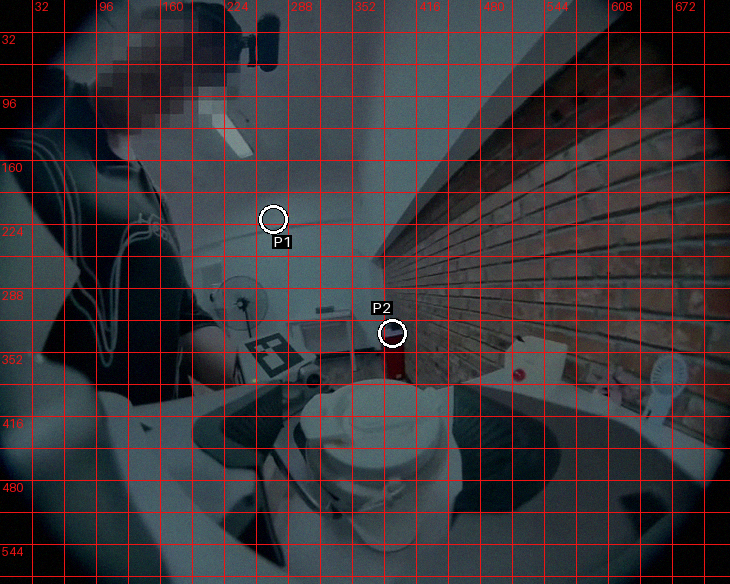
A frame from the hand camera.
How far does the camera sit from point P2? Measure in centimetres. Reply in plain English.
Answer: It's 171 centimeters away.
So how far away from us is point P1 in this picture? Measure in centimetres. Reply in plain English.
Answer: Close to 227 centimeters.
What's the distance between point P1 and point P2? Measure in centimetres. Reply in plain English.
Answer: About 233 centimeters apart.
